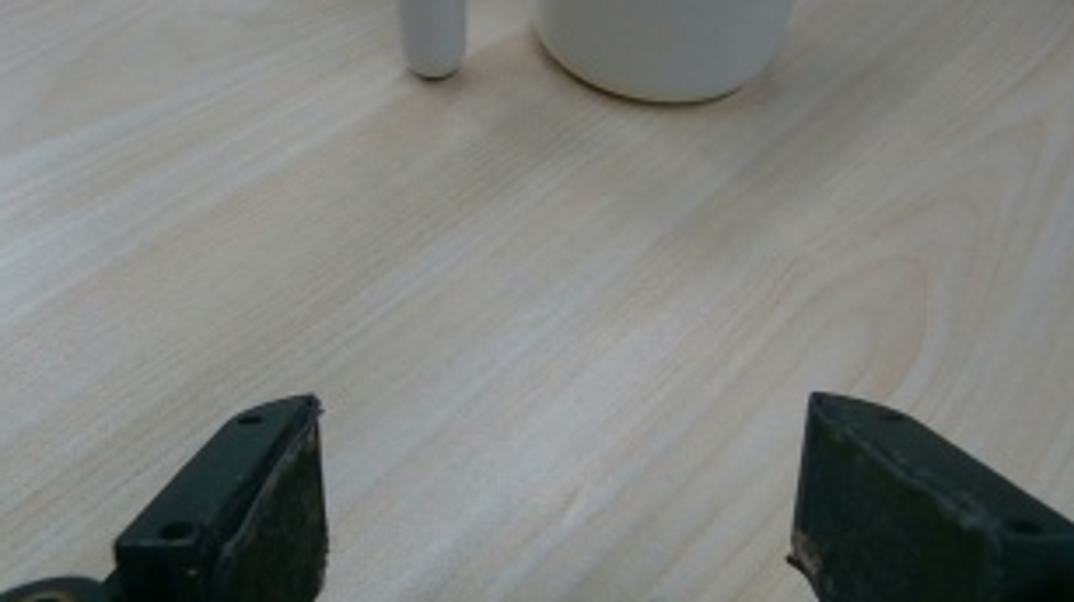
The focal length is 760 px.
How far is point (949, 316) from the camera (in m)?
0.173
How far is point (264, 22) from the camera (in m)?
0.221
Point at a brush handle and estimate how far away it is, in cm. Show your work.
Pixel: (439, 50)
Edges: (404, 24), (463, 24)
Apparent span = 463 − 404 = 59 px
True span ≈ 1.5 cm
Distance from the camera = focal length × true span ÷ apparent span = 760 × 1.5 ÷ 59 = 19.3 cm
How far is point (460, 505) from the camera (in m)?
0.140
